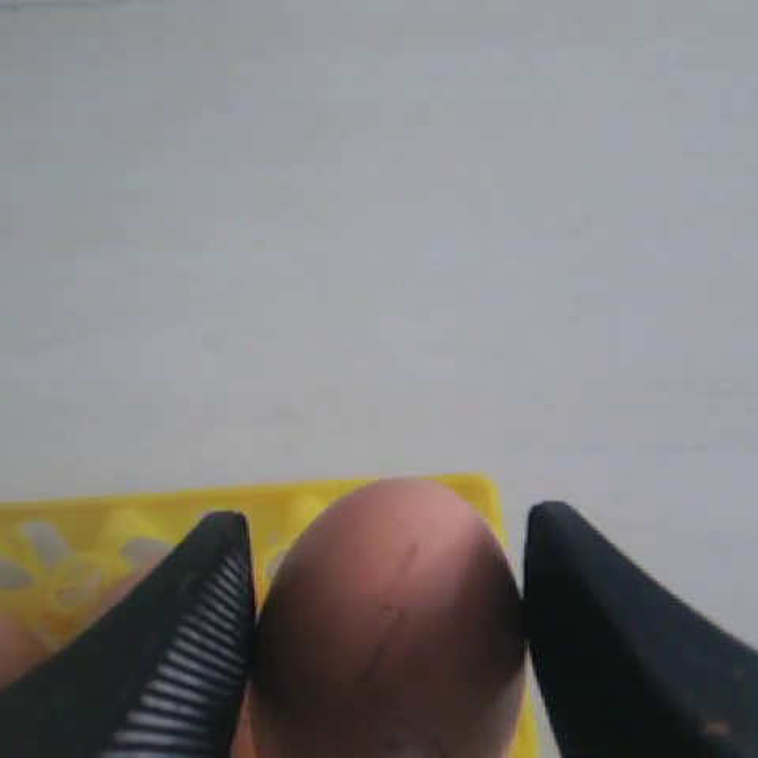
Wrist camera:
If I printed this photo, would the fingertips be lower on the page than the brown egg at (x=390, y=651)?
no
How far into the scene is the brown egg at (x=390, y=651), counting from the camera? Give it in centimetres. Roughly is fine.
approximately 10 centimeters
